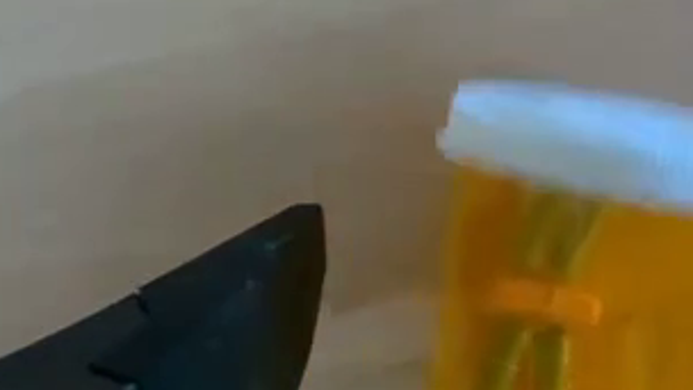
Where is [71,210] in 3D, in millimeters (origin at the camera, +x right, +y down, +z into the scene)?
(-48, 2, 141)

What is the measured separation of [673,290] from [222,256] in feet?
0.200

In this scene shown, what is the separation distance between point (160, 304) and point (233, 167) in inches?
2.47

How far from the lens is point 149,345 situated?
0.235 feet

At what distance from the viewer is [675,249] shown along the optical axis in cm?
9.8

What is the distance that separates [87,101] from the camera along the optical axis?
13.8cm

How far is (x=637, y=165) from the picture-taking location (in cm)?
9.6

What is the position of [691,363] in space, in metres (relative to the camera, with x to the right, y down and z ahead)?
(0.051, 0.025, 0.104)

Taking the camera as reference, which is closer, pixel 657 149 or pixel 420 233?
pixel 657 149

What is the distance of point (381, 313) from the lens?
0.145 meters

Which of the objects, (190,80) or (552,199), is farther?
(190,80)

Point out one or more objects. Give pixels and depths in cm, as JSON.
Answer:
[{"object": "orange bottle", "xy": [591, 322], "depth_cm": 10.2}]

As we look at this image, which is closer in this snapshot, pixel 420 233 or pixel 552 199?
pixel 552 199

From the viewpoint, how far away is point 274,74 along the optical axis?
13.8 cm

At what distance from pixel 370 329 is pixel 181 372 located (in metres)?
0.075

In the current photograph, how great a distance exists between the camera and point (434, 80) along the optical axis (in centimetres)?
13.5

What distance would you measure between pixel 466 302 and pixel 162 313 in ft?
0.167

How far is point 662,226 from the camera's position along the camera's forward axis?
0.097 metres
